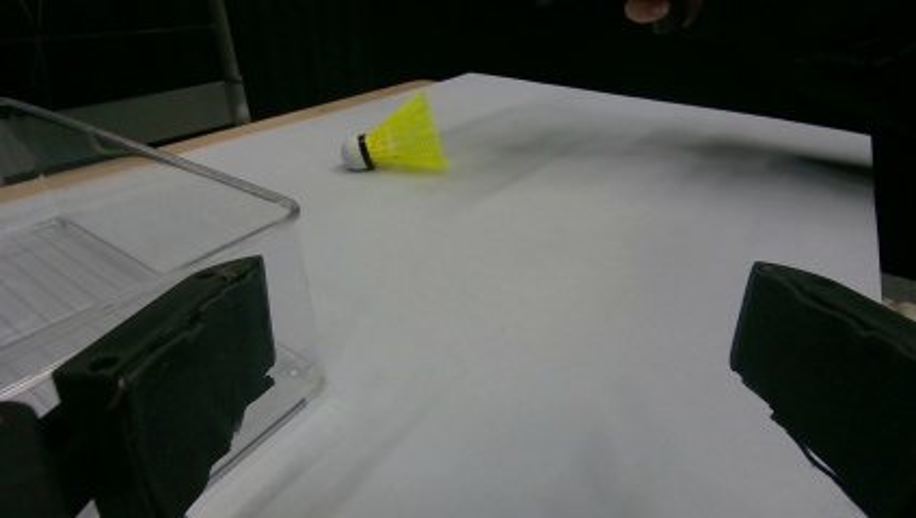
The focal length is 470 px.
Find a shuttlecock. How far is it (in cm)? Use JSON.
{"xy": [398, 141], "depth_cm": 37.7}
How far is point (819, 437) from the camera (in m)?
0.071
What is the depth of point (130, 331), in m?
0.064
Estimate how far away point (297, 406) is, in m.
0.182
